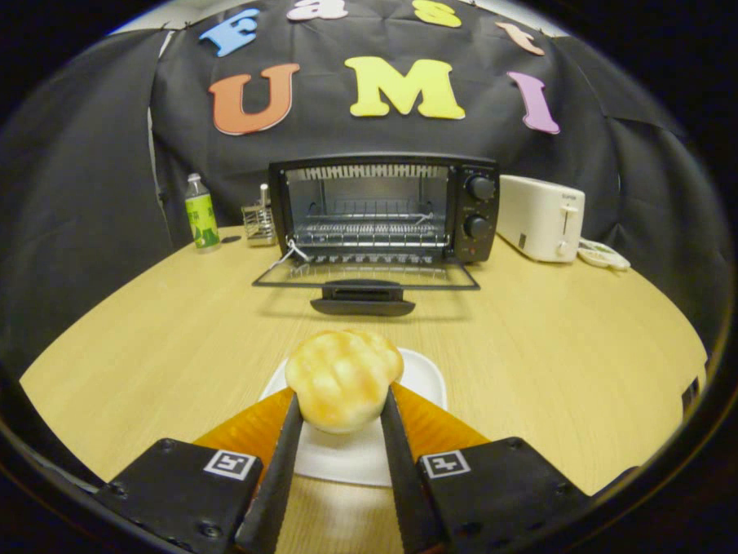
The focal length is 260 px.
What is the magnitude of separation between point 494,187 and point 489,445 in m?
0.37

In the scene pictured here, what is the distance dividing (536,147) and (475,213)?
25.36 inches

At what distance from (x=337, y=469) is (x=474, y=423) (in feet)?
0.35

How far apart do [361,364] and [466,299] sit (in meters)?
0.24

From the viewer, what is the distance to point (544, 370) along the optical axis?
201mm

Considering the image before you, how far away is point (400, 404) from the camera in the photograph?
0.12 metres

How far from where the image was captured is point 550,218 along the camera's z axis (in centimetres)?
37.3

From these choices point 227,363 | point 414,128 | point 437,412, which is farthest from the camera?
point 414,128

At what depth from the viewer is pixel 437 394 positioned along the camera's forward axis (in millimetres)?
183

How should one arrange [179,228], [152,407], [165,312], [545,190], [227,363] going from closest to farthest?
[152,407] → [227,363] → [165,312] → [545,190] → [179,228]

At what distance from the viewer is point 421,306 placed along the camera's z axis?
1.049ft

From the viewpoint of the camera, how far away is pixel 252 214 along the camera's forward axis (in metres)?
0.51

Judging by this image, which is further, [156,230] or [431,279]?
[156,230]

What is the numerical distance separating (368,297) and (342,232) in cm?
19.8

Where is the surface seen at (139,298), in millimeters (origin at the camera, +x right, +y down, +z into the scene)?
(-401, 39, 325)

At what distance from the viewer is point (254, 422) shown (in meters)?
0.09

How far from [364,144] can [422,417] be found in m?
0.75

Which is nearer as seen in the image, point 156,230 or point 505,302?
point 505,302

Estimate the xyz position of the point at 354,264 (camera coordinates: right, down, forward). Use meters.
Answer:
(-0.023, -0.023, 0.420)

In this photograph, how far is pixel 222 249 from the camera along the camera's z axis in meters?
0.54

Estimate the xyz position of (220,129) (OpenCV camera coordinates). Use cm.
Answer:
(-45.2, -54.9, 59.9)

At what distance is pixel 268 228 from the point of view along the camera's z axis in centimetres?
51.6

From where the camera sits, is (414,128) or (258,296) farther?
(414,128)
